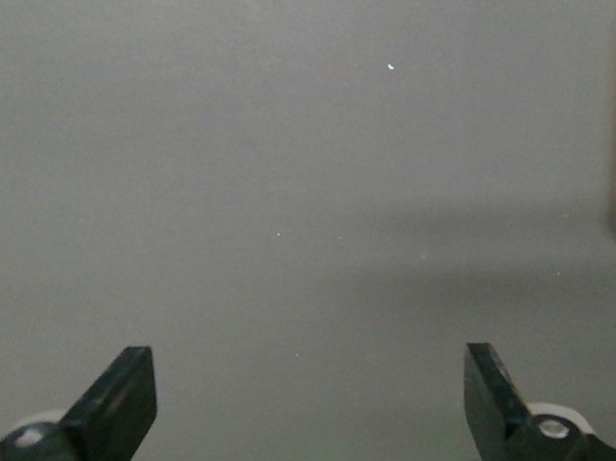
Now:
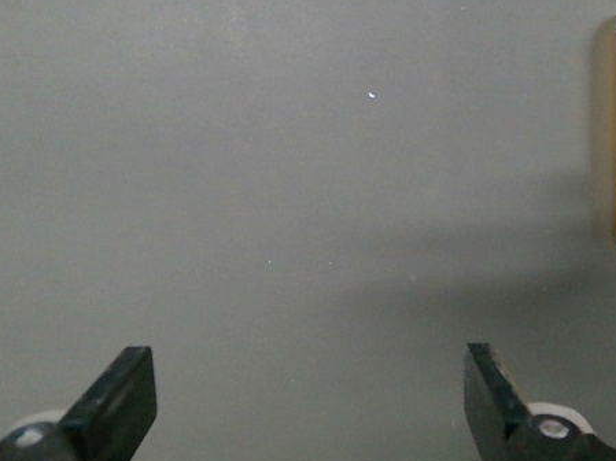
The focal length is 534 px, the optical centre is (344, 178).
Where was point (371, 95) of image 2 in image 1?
[390, 67]
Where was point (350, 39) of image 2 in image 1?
[371, 6]
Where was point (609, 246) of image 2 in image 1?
out of view
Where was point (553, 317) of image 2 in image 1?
[566, 303]
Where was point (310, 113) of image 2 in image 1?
[326, 82]
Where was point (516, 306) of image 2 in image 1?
[528, 290]
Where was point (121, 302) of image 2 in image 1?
[126, 269]
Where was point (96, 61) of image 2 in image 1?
[107, 19]
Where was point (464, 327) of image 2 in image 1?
[473, 309]
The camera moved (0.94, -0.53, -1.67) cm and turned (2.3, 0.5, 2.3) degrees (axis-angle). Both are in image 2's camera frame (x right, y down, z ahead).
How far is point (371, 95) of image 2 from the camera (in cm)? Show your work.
Same point in image 1: (390, 67)
Lens distortion: small
Corrected for the turn = (390, 67) rotated by (-2.3, -0.5, -2.3) degrees = (381, 88)
Disparity in x = 381 - 371 = 10 px
Pixels from centre = 381 - 344 = 37 px
Depth = (focal length * move right - pixels from centre * move ahead) / disparity = (534 * 0.94 - 37 * (-1.67)) / 10 = (501.96 - (-61.79)) / 10 = 563.75 / 10 = 56.4 cm
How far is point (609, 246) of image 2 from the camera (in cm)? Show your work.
Same point in image 1: out of view, so can't triangulate
Estimated depth: about 58.5 cm
